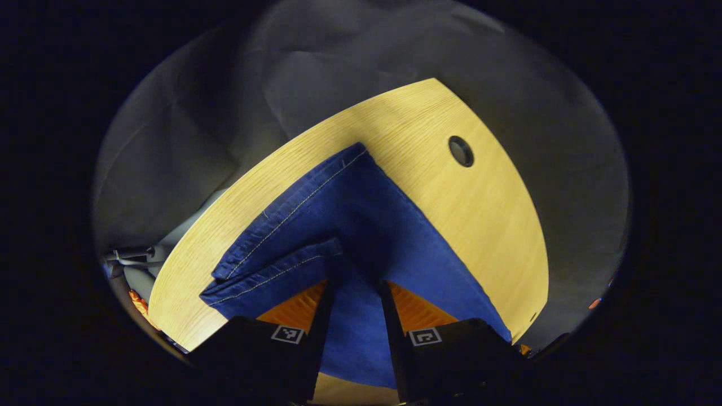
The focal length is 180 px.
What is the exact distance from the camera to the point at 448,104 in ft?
0.866

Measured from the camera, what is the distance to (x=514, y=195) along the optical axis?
0.905ft

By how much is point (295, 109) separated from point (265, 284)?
52.0 centimetres

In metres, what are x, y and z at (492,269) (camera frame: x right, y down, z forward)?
(0.219, 0.120, 0.222)

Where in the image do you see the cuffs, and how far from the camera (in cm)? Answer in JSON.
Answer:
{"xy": [255, 238], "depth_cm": 13.6}

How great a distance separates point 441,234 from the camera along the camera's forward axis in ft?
0.655

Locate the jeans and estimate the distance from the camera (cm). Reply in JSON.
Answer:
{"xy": [361, 225], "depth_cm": 16.7}

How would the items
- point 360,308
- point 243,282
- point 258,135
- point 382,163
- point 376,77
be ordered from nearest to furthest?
point 243,282, point 360,308, point 382,163, point 376,77, point 258,135

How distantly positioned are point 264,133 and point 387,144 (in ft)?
1.779

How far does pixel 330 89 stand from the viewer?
37.1cm

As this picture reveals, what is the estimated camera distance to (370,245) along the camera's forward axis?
0.547 feet

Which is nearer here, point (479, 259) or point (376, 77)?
point (479, 259)

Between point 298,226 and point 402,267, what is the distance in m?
0.113

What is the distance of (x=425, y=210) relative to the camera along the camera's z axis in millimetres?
198

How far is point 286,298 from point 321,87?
500mm

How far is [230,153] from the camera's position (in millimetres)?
557

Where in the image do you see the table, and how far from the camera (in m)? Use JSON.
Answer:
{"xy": [479, 225], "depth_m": 0.224}

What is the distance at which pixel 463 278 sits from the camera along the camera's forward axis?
0.198 m

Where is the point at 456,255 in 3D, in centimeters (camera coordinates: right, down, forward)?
(12.3, 7.2, 20.0)

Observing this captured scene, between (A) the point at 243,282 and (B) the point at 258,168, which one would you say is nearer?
(A) the point at 243,282
